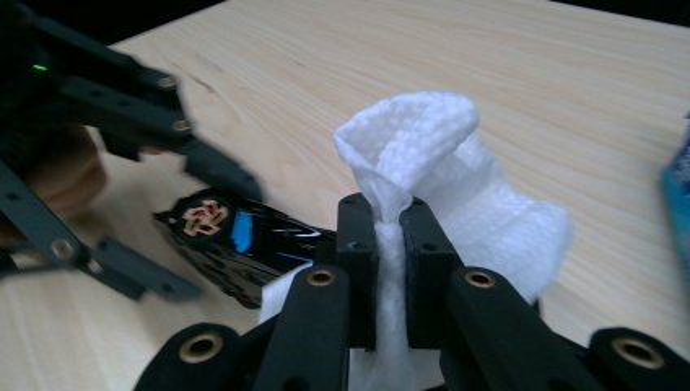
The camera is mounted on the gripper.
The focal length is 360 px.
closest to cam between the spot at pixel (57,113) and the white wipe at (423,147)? white wipe at (423,147)
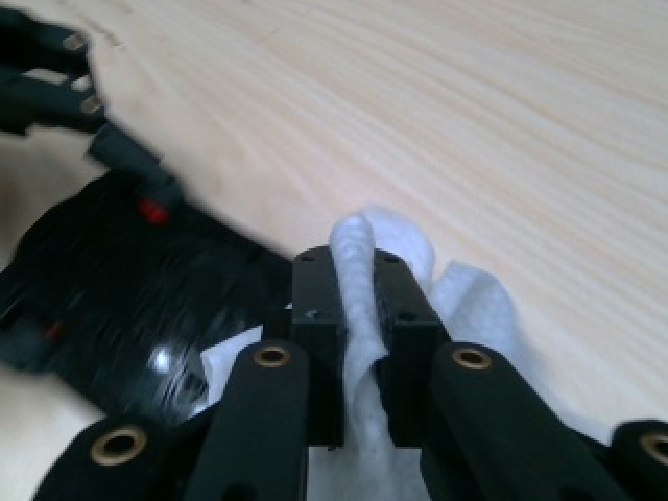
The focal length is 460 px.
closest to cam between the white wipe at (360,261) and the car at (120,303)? white wipe
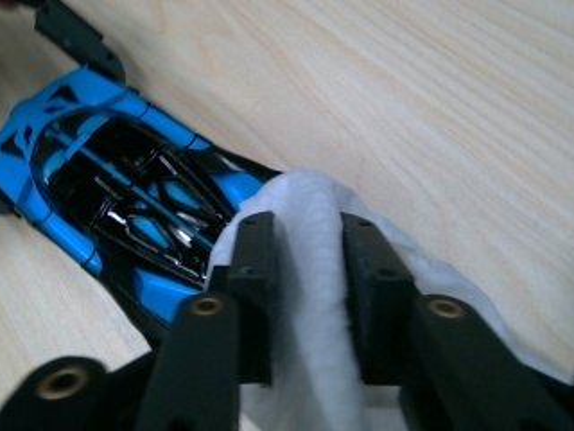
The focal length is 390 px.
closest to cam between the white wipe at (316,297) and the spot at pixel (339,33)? white wipe at (316,297)
